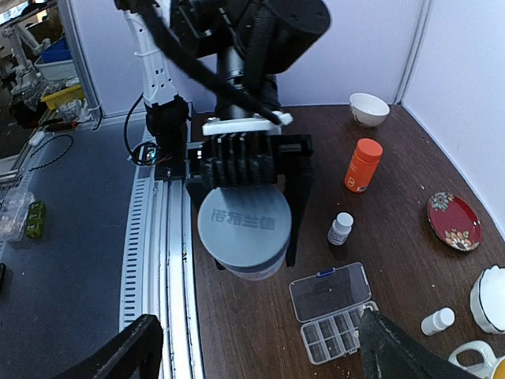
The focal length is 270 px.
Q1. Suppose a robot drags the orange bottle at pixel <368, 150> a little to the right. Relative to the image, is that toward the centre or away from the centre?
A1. away from the centre

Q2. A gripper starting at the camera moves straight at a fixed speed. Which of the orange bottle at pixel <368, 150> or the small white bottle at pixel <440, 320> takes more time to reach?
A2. the orange bottle

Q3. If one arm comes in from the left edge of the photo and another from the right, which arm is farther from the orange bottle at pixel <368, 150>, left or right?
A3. left

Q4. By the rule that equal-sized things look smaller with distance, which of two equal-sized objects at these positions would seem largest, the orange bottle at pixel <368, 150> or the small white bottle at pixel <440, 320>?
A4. the small white bottle

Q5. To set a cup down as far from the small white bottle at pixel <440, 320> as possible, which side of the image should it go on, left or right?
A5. left

